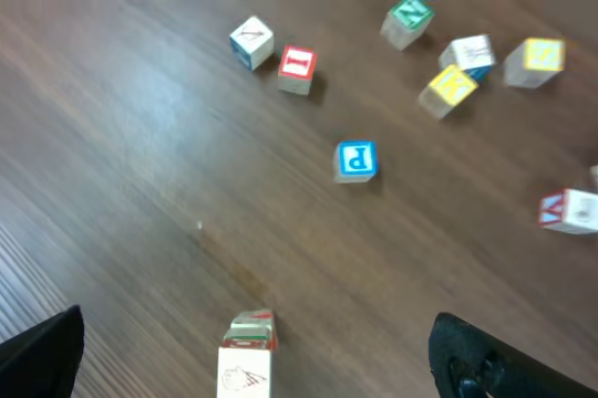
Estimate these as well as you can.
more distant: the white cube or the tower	The white cube
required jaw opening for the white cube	4 centimeters
